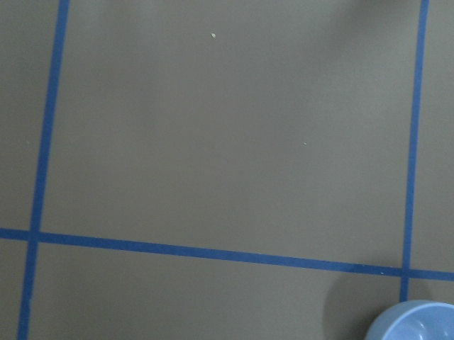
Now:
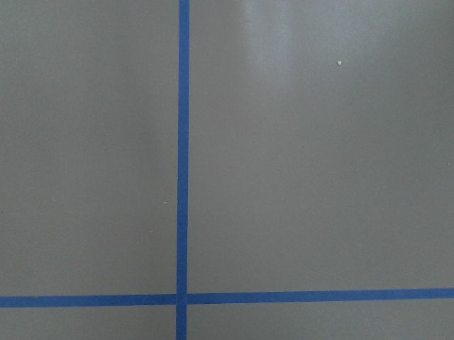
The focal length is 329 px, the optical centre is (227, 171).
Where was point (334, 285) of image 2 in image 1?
[184, 239]
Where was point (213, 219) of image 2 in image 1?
[73, 164]
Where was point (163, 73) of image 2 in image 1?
[41, 21]
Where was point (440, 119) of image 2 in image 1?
[303, 99]
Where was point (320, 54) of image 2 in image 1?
[196, 24]
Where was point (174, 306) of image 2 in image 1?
[26, 242]
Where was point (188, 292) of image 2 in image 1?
[41, 230]
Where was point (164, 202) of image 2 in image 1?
[28, 143]
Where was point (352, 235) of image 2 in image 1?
[207, 195]
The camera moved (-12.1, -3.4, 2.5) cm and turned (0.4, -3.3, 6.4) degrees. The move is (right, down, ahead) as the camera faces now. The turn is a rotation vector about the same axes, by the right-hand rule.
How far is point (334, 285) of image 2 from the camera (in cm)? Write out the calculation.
In image 1: (184, 239)
Lens distortion: small
With the camera's turn undone = (184, 239) rotated by (-0.4, 3.3, -6.4) degrees = (211, 244)
Shift in x = 211 - 334 = -123 px
Pixels from centre = 211 - 227 = -16 px
Depth = (focal length · move right - pixels from centre · move ahead) / shift = (329 · (-12.1) - (-16) · 2.5) / (-123) = (-3980.9 - (-40)) / (-123) = -3940.9 / (-123) = 32.0 cm
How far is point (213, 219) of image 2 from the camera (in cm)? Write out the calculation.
In image 1: (73, 164)
Lens distortion: small
With the camera's turn undone = (73, 164) rotated by (-0.4, 3.3, -6.4) degrees = (96, 182)
Shift in x = 96 - 213 = -117 px
Pixels from centre = 96 - 227 = -131 px
Depth = (focal length · move right - pixels from centre · move ahead) / shift = (329 · (-12.1) - (-131) · 2.5) / (-117) = (-3980.9 - (-327.5)) / (-117) = -3653.4 / (-117) = 31.2 cm
